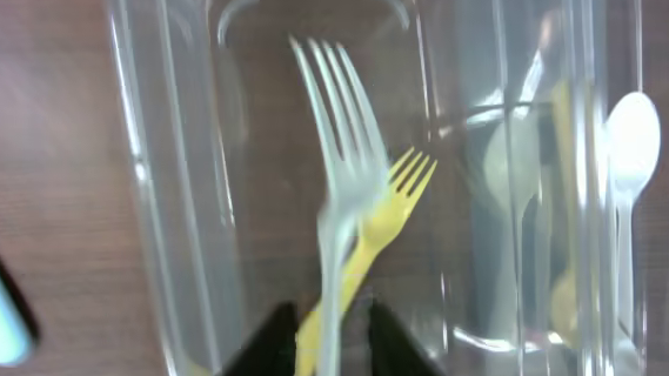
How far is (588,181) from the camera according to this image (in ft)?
0.759

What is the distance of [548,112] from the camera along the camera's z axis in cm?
22.5

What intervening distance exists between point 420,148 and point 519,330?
0.131 metres

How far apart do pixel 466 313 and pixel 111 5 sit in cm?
25.5

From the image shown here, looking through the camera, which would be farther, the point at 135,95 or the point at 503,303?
the point at 503,303

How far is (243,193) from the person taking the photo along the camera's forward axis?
20.4 centimetres

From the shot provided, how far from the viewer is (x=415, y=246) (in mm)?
220

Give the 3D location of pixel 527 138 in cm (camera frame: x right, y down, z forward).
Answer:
(11.4, -3.0, 22.4)

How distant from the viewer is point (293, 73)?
201 millimetres

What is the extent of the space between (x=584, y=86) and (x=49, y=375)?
340mm

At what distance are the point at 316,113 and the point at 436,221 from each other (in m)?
0.092

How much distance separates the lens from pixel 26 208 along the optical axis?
0.188 m

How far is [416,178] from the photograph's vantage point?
216mm

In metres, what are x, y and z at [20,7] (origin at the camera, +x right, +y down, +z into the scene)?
(-0.149, -0.086, 0.180)

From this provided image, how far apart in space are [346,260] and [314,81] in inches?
3.81

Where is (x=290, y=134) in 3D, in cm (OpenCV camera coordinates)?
(-2.3, -2.9, 20.4)

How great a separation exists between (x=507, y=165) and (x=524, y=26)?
0.265 ft

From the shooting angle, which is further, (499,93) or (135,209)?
(499,93)

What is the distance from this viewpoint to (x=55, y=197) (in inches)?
7.48

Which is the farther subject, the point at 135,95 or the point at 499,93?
the point at 499,93

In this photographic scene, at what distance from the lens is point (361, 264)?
20.4 cm
